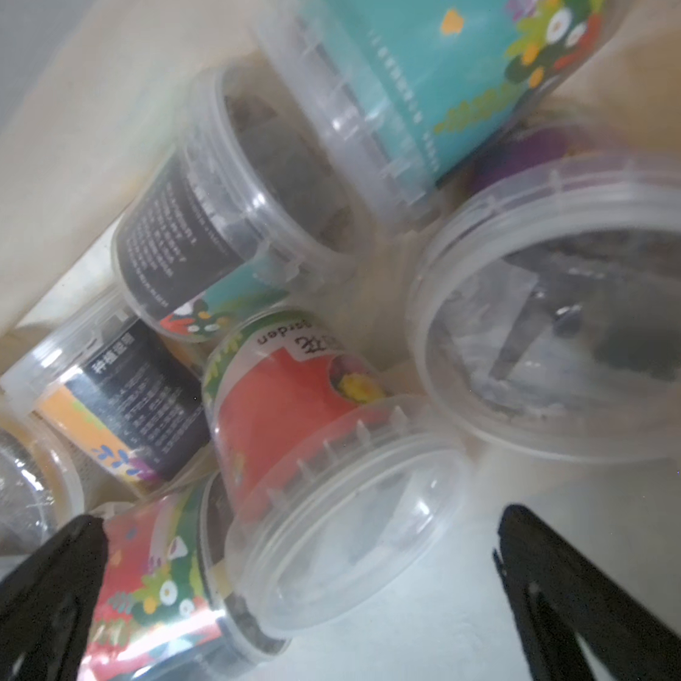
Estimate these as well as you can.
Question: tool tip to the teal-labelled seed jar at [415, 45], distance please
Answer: The teal-labelled seed jar at [415, 45] is 10.5 centimeters away.

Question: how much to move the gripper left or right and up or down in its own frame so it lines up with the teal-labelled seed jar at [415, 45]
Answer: In the tool frame, pointing the fingers straight at the teal-labelled seed jar at [415, 45] calls for a shift of 2.3 centimeters right and 9.5 centimeters up.

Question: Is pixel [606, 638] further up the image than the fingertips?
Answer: No.

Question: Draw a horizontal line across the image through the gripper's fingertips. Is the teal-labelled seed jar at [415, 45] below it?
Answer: No.

